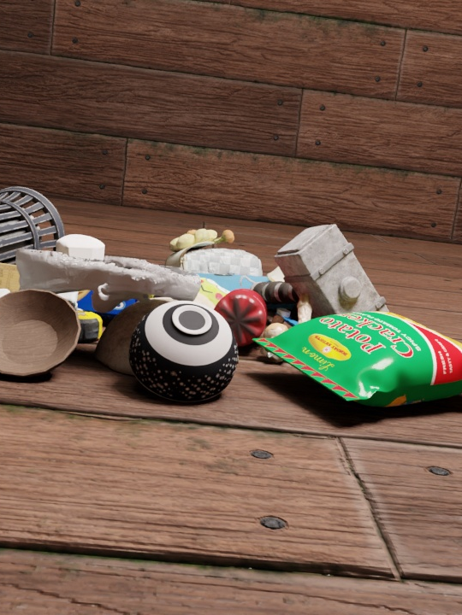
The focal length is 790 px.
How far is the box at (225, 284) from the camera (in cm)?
138.9
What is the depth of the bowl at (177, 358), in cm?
85.4
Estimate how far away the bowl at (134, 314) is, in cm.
97.7
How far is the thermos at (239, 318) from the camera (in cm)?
115.5
